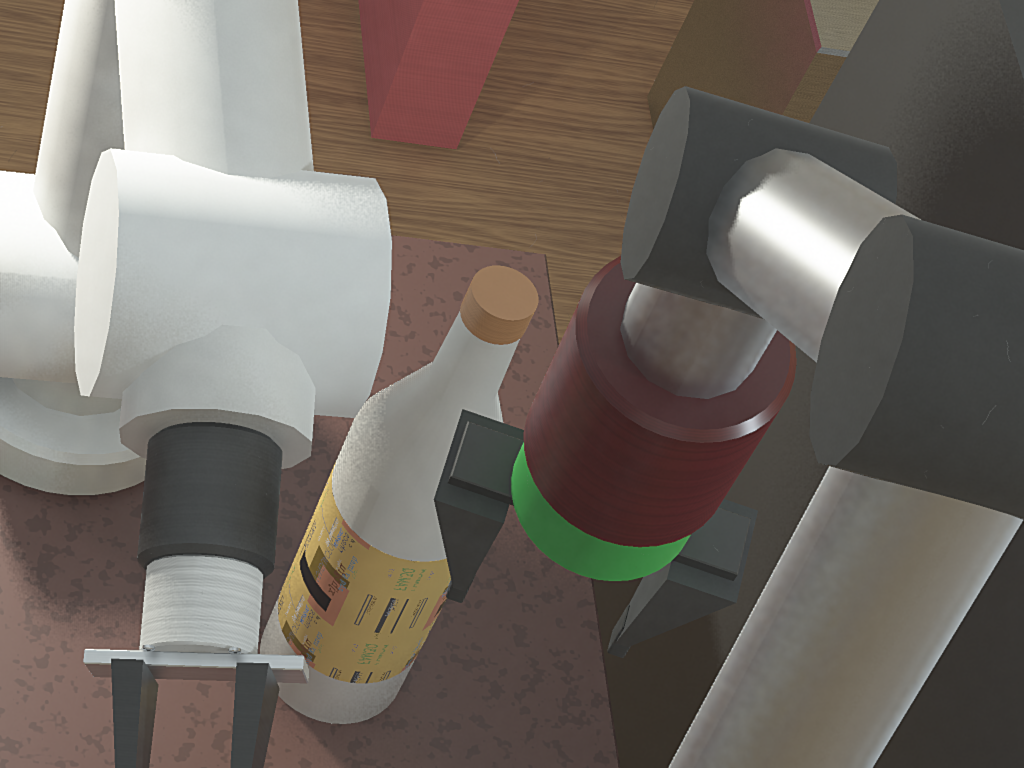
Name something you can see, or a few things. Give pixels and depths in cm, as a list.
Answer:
- bottle (387,517): 114.6 cm

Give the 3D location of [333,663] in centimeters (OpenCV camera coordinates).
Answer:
(-8.7, 13.7, 123.7)

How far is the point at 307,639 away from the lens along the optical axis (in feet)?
4.05

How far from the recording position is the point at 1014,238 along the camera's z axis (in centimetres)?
122.1

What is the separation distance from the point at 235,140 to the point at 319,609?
0.27 m

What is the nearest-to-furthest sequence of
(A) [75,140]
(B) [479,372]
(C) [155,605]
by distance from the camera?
(C) [155,605] → (B) [479,372] → (A) [75,140]

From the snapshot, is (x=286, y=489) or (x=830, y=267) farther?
(x=286, y=489)

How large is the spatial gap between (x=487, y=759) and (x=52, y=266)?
1.091 ft

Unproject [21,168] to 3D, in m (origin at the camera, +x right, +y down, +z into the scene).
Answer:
(-0.461, -0.203, 2.376)

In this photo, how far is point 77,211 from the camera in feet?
3.99

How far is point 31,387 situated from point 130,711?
13.84 inches

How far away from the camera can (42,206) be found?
4.039ft

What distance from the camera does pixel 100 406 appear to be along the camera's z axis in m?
1.30

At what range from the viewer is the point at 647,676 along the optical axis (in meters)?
1.63

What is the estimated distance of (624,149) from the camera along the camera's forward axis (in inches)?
104.05

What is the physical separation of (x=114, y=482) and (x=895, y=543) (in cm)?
79.9

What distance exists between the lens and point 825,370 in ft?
1.89

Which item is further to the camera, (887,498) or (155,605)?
(155,605)
